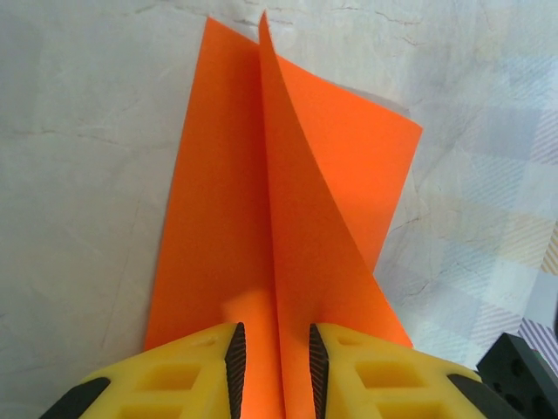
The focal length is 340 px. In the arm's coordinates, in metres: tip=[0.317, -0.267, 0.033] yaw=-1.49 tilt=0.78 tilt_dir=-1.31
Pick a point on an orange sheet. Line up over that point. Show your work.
Orange sheet: at (291, 169)
Spot straight below the gripper: (252, 323)
Gap right in the image ~ 0.008 m
Gap up in the image ~ 0.046 m
Image right, in the arm's axes = (cos(yaw), sin(yaw)) = (cos(-1.49), sin(-1.49)) = (0.081, -0.997)
Image up, in the arm's axes = (-sin(yaw), cos(yaw)) = (0.997, 0.081)
Move = gap right * image right + gap up * image up = 0.008 * (0.081, -0.997) + 0.046 * (0.997, 0.081) = (0.047, -0.004) m
New position = tip + move = (0.317, -0.267) + (0.047, -0.004) = (0.364, -0.271) m
Distance to move = sqrt(0.047**2 + (-0.004)**2) = 0.047 m
Lined up to begin with (within 0.02 m)? 0.047 >= 0.02, so no
